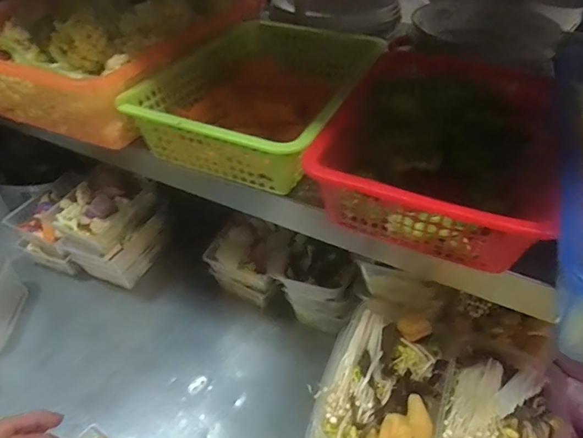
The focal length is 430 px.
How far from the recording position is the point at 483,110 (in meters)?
0.403

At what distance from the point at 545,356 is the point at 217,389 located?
0.422 m

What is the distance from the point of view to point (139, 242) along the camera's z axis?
2.325 feet

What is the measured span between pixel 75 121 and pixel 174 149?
11.5 cm

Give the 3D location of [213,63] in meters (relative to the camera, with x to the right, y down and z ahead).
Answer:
(-0.090, -0.180, 0.493)

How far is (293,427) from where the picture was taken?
57.0cm

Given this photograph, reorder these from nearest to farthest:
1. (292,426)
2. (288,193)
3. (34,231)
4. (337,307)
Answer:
(288,193) < (292,426) < (337,307) < (34,231)

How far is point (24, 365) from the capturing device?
0.626 metres

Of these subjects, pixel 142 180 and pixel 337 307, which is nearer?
pixel 337 307

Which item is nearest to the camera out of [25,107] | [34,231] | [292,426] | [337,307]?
[25,107]

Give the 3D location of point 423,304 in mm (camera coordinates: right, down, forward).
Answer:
(164, 106, 530)

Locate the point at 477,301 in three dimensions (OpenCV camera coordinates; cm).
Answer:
(23.1, 10.3, 52.9)

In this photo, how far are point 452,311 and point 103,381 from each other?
1.626ft

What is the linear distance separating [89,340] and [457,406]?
541 millimetres

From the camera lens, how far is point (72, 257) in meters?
0.710

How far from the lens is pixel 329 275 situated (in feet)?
1.916

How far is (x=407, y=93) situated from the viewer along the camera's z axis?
428mm

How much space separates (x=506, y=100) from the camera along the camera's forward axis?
0.402 m

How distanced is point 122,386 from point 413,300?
16.79 inches

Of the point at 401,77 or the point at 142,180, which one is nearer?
the point at 401,77

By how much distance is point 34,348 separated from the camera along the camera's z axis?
2.125 feet

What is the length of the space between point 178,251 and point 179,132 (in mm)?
451

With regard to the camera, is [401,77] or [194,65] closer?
[401,77]
